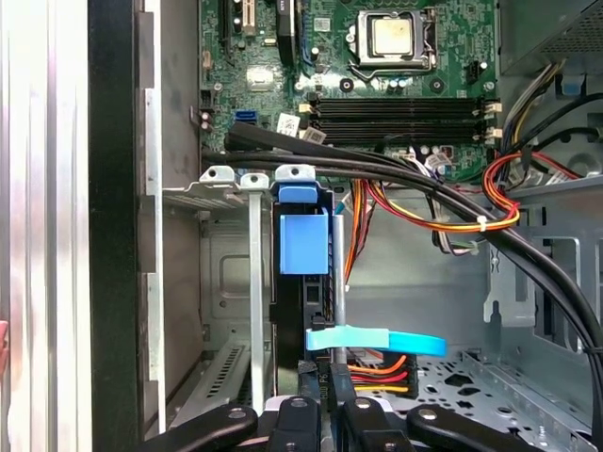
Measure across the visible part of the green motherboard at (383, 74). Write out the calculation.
Physical span: about 24.7 cm
Opposite edges: (200, 74), (495, 74)
Span in the image = 495 - 200 = 295 px
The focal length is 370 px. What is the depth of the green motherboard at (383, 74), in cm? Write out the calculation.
Depth = focal length * physical span / span in the image = 370 * 24.7 / 295 = 31.0 cm
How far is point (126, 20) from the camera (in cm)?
14.7
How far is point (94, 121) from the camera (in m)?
0.145
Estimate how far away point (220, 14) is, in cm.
30.3
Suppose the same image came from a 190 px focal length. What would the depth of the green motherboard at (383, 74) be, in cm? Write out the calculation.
Depth = focal length * physical span / span in the image = 190 * 24.7 / 295 = 15.9 cm
